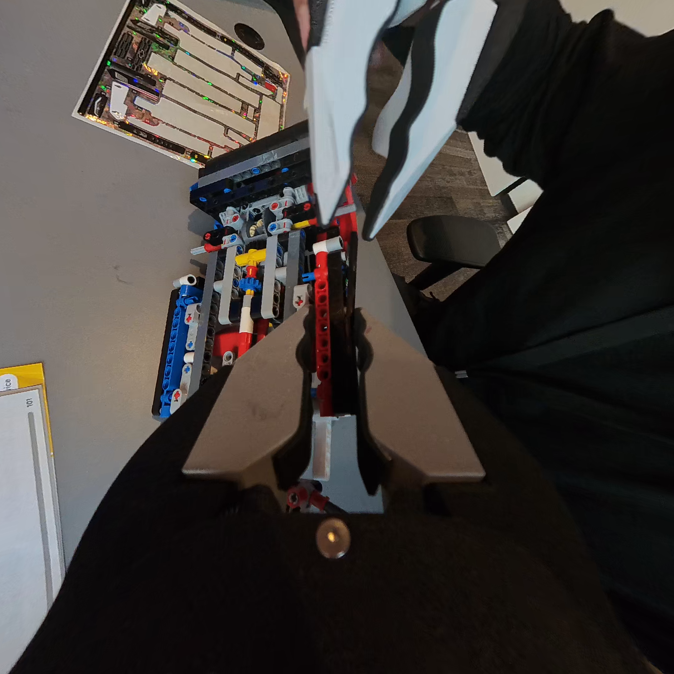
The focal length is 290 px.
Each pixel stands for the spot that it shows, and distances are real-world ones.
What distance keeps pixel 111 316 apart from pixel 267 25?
16.69 inches

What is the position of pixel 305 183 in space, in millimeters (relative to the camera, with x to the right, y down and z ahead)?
(-21, -100, 189)

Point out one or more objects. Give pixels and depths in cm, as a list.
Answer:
- Lego model (252, 275): 18.2 cm
- mostly used sticker sheet (186, 78): 28.1 cm

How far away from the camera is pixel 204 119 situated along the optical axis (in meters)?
0.278

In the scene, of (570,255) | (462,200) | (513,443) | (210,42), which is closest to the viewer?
(513,443)

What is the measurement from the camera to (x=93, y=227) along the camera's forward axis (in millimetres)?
207

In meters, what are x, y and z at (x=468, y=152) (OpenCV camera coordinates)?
(0.996, -1.393, 2.181)

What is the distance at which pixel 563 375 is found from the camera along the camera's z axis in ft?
0.838

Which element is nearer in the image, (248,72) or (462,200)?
(248,72)

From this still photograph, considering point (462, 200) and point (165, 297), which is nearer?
point (165, 297)

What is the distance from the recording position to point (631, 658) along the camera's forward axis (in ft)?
0.135

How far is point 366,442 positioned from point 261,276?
0.143 metres

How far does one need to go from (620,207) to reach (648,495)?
22.1 centimetres

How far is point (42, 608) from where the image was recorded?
0.144m

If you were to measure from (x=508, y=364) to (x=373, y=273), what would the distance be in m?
0.169

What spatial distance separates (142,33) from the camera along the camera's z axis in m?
0.271

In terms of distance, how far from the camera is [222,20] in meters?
0.328

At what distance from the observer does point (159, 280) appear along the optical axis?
21.9 cm
